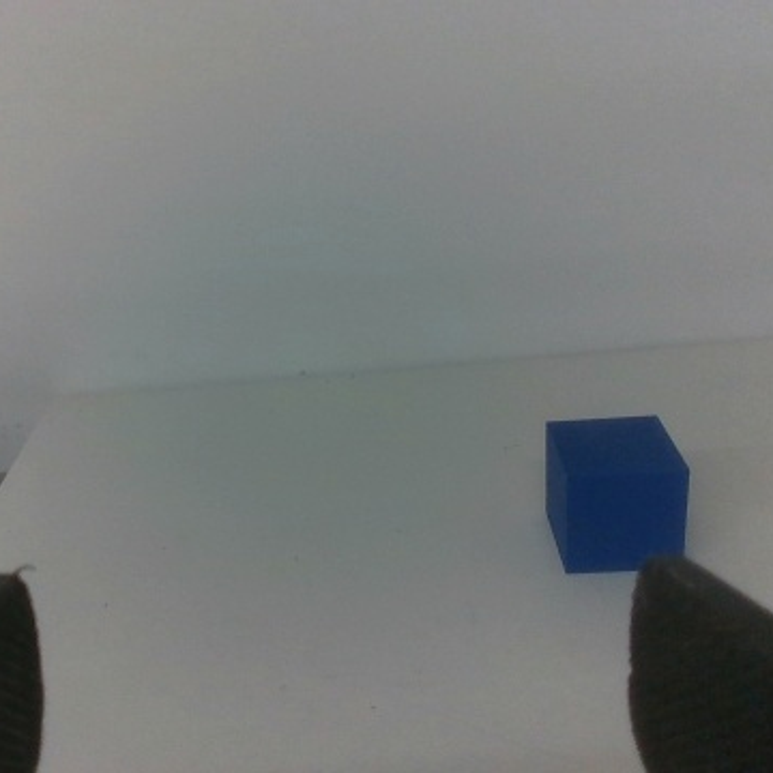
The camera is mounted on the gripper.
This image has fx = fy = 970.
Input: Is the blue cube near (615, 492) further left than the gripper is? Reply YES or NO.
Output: NO
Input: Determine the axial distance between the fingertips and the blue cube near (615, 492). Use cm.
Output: Roughly 25.7 cm.
